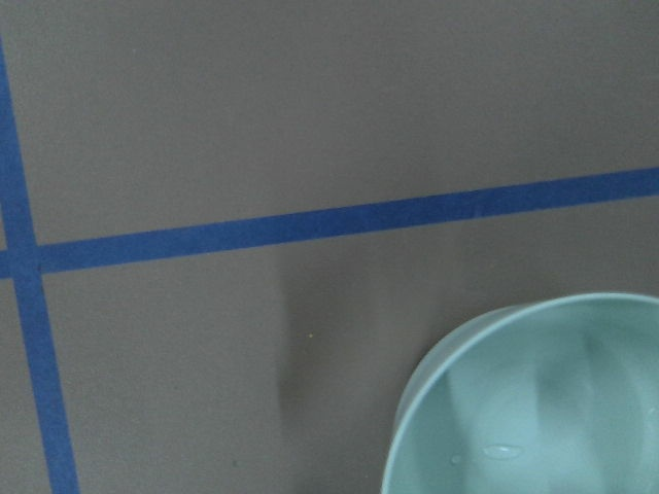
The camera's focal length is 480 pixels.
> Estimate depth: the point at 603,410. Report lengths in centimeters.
17.6
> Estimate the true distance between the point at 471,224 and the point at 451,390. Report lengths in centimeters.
6.1
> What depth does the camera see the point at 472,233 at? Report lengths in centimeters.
17.2
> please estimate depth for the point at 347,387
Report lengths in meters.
0.174
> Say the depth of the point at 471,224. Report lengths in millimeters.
171
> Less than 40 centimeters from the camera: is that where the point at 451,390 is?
Yes
